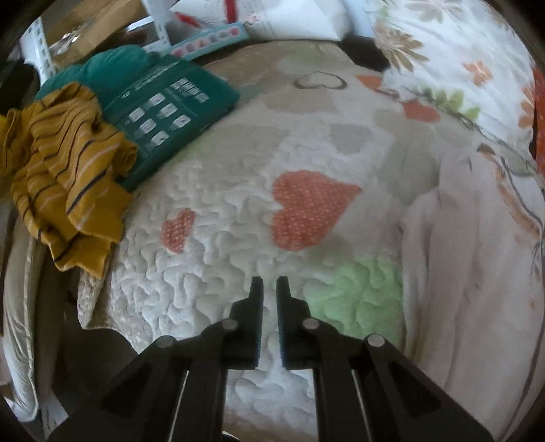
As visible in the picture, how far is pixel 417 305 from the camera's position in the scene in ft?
0.415

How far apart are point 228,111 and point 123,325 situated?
0.336m

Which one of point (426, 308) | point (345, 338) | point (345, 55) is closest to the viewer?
point (345, 338)

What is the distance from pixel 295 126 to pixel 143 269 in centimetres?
25.3

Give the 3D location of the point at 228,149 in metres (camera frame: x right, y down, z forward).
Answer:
(-0.052, -0.099, 0.245)

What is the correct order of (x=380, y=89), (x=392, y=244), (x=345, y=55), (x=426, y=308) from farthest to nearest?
(x=345, y=55) > (x=380, y=89) > (x=392, y=244) > (x=426, y=308)

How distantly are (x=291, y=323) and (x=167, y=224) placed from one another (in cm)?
16.8

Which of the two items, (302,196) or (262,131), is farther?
(262,131)

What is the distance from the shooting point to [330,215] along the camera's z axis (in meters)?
0.180

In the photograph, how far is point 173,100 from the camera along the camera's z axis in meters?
0.254

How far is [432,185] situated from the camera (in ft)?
0.628

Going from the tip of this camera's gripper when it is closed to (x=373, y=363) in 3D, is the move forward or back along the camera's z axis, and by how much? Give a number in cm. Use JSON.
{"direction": "back", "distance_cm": 7.7}

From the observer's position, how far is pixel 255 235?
18.1cm

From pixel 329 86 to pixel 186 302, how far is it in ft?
1.348

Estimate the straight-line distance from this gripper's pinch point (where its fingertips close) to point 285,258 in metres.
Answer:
0.039

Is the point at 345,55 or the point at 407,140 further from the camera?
the point at 345,55

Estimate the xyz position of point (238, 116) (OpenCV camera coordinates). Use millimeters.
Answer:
(-48, -172, 287)

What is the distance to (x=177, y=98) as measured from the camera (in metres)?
0.256

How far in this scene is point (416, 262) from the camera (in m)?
0.147

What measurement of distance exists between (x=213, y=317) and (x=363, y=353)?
0.121 meters

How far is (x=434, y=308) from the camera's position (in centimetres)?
12.1

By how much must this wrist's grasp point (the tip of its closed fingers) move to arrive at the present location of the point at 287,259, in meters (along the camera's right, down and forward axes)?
(0.014, -0.009, 0.034)

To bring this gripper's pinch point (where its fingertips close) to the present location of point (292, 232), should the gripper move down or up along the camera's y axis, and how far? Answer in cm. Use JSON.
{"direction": "up", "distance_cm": 3.1}

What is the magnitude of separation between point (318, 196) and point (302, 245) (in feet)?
0.181

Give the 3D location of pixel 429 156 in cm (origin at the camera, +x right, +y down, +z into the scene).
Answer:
(22.1, -9.9, 21.5)

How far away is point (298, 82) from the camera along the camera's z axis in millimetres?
339
